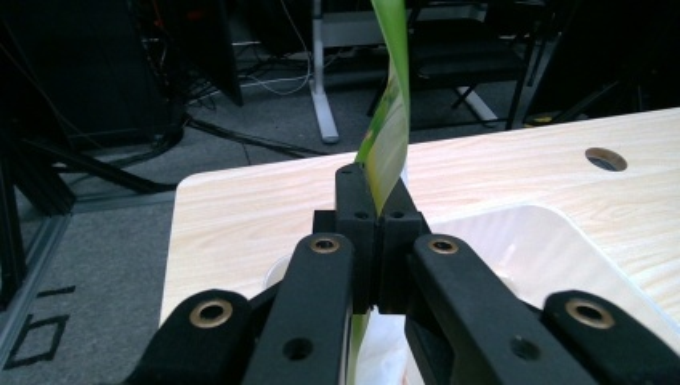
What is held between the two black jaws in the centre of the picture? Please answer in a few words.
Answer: A long green leaf
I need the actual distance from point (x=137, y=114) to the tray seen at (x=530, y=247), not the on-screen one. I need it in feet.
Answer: roughly 4.5 feet
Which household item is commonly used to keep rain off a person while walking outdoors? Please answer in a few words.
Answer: An umbrella
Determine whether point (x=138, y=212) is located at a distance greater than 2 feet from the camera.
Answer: yes
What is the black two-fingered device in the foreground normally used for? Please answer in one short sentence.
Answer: It is used for gripping and holding objects.
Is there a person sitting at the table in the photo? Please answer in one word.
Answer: No
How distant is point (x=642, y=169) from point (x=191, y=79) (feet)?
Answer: roughly 5.8 feet
